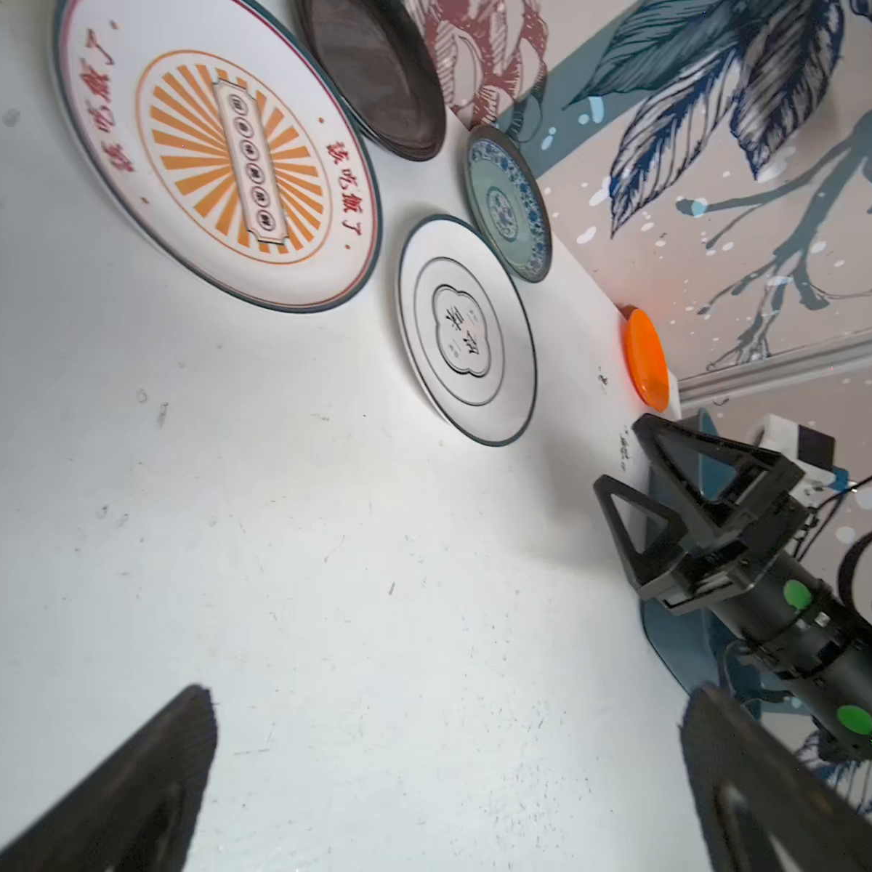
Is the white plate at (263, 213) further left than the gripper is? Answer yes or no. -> yes
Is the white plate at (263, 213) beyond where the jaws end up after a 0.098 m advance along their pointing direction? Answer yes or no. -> yes
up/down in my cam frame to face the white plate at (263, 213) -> up
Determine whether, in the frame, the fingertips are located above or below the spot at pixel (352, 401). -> below
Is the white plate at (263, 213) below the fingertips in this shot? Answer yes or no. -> no
